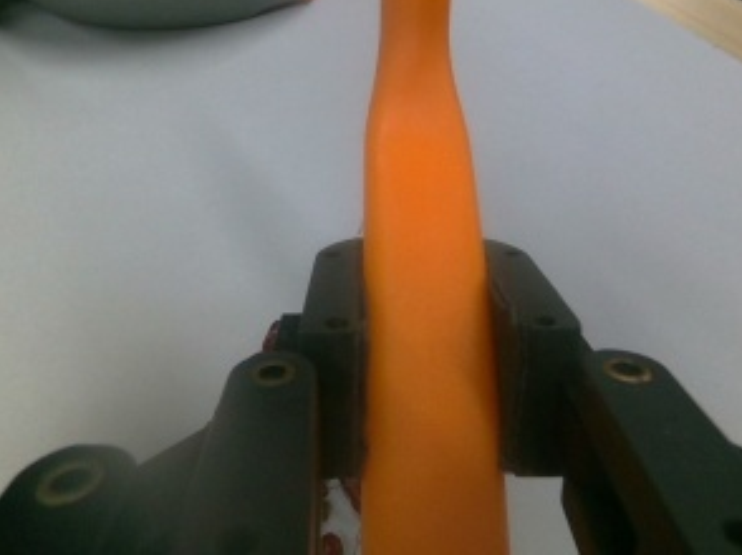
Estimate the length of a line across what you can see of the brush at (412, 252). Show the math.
Real span ~ 2.0 cm
Endpoints: (364, 254), (483, 251)
Span in pixels = sqrt((483 - 364)**2 + (254 - 251)**2) = 119 px
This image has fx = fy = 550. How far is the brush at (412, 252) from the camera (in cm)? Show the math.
Depth = focal length * real span / span in pixels = 550 * 2.0 / 119 = 9.2 cm
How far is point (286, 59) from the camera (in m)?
0.279
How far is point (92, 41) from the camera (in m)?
0.281
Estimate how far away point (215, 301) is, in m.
0.197
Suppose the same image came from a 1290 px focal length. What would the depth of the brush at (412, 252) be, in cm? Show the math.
Depth = focal length * real span / span in pixels = 1290 * 2.0 / 119 = 21.7 cm
